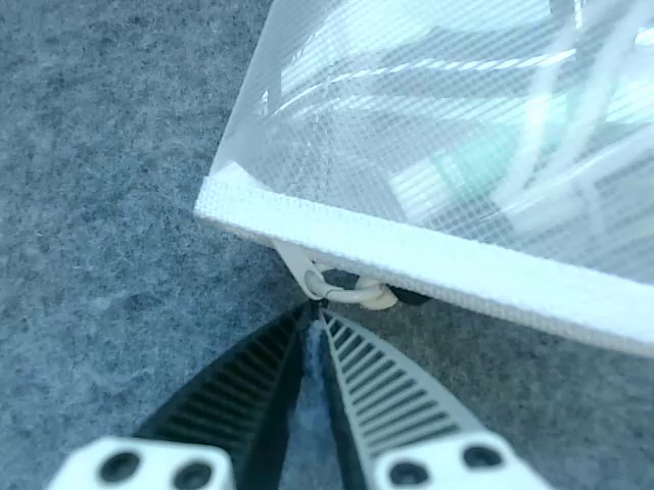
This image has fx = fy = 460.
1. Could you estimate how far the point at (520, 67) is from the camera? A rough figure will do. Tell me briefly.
Somewhere near 126 mm.
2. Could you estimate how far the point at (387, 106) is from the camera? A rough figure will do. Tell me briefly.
Somewhere near 133 mm.
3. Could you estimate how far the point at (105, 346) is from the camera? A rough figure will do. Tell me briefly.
Somewhere near 151 mm.
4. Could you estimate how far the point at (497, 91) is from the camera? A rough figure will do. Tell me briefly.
Somewhere near 127 mm.
